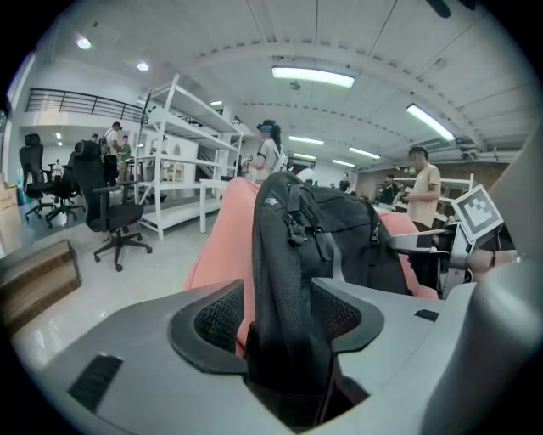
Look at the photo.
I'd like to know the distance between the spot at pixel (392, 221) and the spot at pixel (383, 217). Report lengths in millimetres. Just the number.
32

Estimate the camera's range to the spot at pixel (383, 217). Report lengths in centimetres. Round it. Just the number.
37

